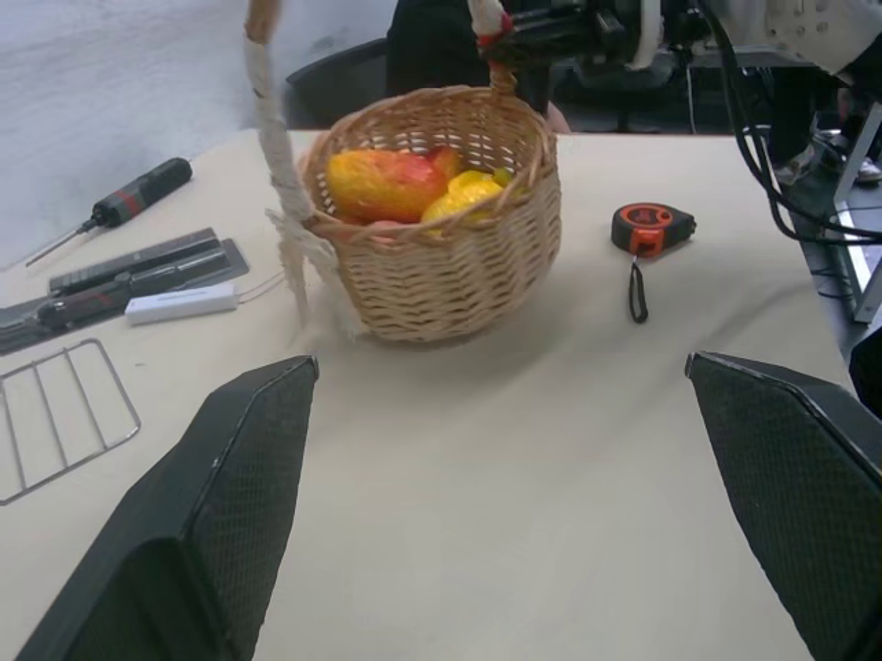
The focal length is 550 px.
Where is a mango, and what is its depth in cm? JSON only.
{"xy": [375, 185], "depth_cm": 41.0}
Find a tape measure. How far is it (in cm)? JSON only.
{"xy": [648, 227], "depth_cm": 47.3}
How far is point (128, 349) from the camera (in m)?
0.458
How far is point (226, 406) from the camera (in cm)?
7.2
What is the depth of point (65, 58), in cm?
61.5
